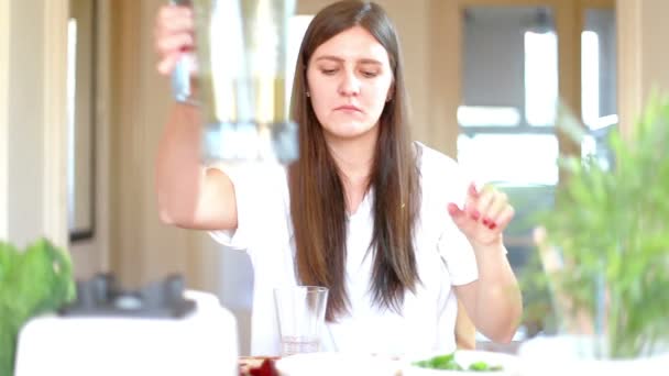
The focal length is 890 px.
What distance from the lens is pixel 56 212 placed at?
9.04 ft

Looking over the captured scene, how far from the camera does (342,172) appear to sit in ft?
4.98

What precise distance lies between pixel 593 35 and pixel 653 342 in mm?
3993

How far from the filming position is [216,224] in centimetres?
151

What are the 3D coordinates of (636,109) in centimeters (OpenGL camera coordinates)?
(87, 23, -257)

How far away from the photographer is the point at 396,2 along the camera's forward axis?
172 inches

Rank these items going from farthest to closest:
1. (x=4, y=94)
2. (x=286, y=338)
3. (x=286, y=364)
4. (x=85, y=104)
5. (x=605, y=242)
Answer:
(x=85, y=104) → (x=4, y=94) → (x=286, y=338) → (x=286, y=364) → (x=605, y=242)

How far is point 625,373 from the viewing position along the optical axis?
64cm

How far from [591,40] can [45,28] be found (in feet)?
9.11

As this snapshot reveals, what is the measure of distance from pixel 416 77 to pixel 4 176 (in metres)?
2.36

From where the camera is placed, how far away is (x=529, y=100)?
4.45m

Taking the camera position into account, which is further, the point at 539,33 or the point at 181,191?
the point at 539,33

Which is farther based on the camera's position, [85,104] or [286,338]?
[85,104]

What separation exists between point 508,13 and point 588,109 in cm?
62

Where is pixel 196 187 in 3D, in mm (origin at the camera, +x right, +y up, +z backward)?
(-197, 1, -1274)

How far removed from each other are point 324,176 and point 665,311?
88cm

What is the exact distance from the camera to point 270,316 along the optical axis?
1.44 m

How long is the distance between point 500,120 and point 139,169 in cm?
181

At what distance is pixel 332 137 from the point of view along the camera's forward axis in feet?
4.93

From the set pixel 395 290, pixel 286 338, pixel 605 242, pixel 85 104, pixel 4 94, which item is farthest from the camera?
pixel 85 104

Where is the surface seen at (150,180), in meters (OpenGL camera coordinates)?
(-0.91, 0.04, -4.41)

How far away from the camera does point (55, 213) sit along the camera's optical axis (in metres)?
2.75

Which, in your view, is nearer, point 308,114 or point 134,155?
point 308,114
